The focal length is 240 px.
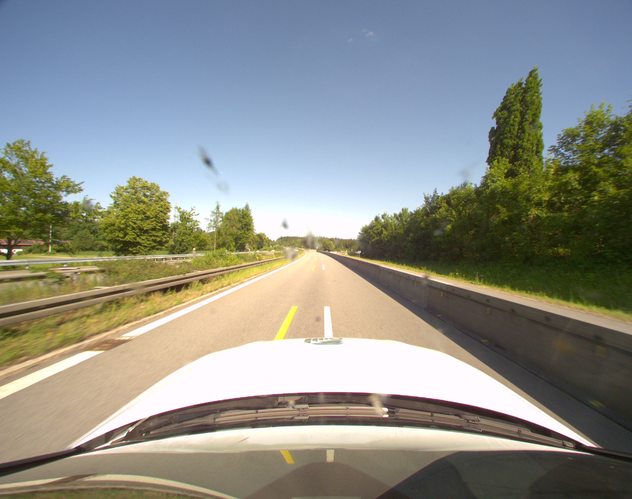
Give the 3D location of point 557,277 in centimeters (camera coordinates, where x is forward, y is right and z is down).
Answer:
(1129, 1133, 137)

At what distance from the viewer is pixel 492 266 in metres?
16.3

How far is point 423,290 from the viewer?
6239mm

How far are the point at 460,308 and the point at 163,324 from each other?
6.05m

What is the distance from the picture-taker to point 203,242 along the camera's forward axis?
4337 cm

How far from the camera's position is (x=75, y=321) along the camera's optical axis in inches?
172

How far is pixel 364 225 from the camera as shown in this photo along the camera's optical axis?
69.2 metres

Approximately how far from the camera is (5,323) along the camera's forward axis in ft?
11.1

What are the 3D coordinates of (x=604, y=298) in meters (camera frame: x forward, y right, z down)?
(8.52, 10.21, 1.79)

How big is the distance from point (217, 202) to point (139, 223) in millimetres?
23459

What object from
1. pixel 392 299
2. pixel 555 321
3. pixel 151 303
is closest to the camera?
pixel 555 321

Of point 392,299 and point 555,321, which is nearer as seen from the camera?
point 555,321

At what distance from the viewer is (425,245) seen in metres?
28.6

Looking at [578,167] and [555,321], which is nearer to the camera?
[555,321]

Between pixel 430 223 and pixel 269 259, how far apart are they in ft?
57.1

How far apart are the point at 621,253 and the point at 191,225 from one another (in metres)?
40.7

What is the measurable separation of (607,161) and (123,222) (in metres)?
36.2

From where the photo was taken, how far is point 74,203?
18.9 meters

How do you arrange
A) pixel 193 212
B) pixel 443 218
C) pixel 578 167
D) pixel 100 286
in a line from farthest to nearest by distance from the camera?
pixel 193 212
pixel 443 218
pixel 578 167
pixel 100 286

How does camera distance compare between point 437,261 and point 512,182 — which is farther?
point 437,261

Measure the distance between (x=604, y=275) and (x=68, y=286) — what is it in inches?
704

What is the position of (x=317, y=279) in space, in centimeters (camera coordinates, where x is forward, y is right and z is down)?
(1204, -13, 160)

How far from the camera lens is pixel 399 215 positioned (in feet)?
133
